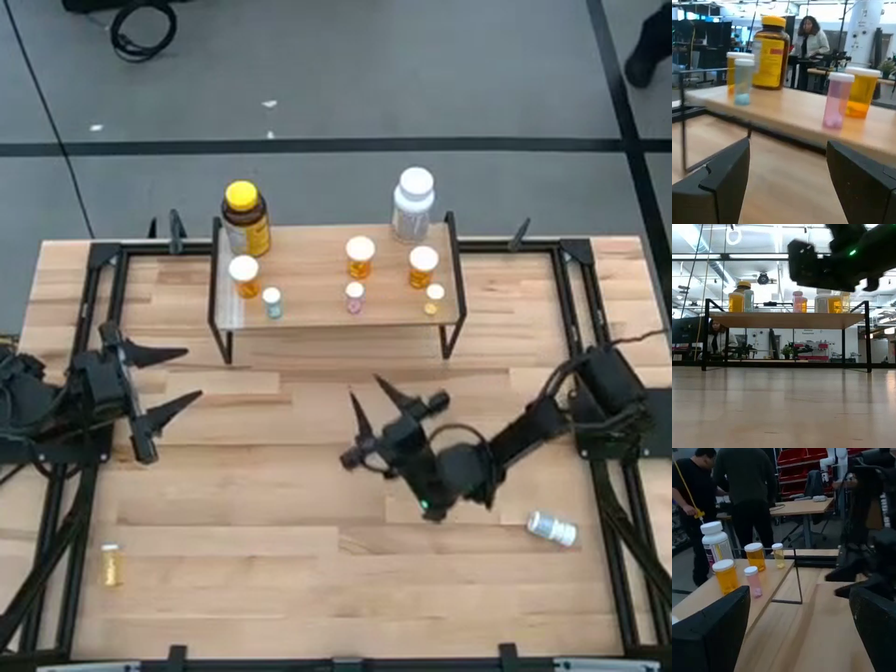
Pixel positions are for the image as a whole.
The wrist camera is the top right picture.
Q: Left or right: where is the pink vial @ (835, 99) relative to the jaws?
a) left
b) right
A: b)
Q: How far does the pink vial @ (835, 99) lie from the point of view of this shot?
a) 224mm
b) 142mm
A: a)
